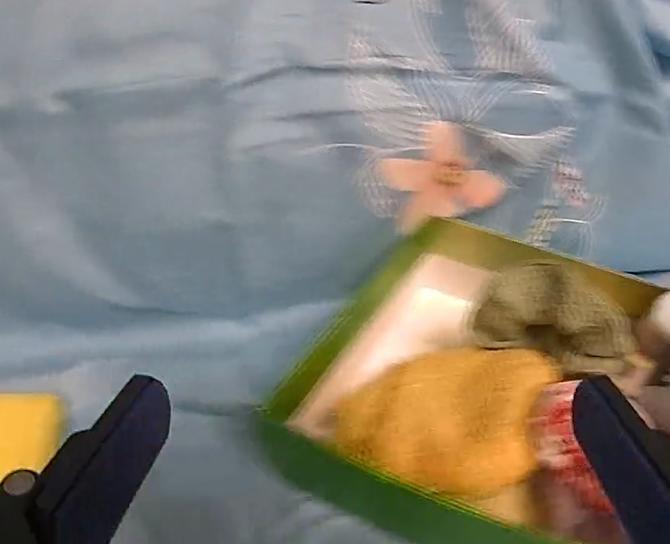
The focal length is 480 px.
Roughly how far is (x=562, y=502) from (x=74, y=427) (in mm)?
319

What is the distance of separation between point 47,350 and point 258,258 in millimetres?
210

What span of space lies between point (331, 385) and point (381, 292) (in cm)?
7.4

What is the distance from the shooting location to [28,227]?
1.038 feet

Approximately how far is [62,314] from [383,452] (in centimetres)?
28.6

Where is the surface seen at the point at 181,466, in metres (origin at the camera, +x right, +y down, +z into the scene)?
(-0.103, 0.129, 0.289)

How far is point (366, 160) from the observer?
0.33m

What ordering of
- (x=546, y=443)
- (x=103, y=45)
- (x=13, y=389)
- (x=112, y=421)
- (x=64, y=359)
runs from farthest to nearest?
(x=64, y=359) → (x=13, y=389) → (x=103, y=45) → (x=546, y=443) → (x=112, y=421)

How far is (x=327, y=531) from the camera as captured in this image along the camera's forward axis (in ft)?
0.83

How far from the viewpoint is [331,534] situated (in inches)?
9.94

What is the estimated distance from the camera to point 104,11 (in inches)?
10.74

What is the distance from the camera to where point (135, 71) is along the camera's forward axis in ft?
0.95

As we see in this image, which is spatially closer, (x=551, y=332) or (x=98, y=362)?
(x=551, y=332)

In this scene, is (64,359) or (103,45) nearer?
(103,45)

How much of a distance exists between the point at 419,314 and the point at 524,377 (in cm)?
16.3

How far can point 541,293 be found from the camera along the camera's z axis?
0.26 m

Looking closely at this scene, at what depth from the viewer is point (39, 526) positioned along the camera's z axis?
0.06 metres

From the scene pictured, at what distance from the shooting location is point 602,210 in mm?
392

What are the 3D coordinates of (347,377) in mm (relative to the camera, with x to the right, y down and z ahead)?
(8, 72, 321)

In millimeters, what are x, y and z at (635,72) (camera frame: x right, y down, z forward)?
(250, -166, 322)

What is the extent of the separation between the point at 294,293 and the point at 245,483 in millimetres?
150

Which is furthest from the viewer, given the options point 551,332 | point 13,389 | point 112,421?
point 13,389

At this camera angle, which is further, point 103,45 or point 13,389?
point 13,389
